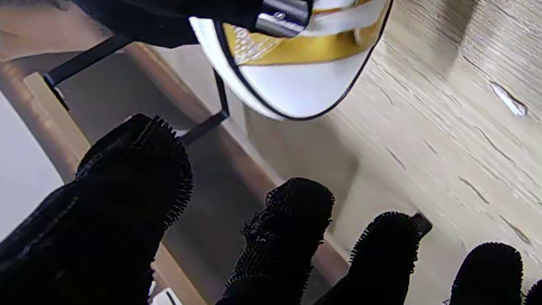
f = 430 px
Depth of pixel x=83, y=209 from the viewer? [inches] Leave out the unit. 2.8
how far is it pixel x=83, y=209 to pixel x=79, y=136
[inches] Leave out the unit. 11.5
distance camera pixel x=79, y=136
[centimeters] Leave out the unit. 33.8
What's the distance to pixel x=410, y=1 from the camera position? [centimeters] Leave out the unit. 19.2
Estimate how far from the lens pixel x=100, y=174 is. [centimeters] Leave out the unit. 7.7
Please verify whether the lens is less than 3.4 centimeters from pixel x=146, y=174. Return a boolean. false
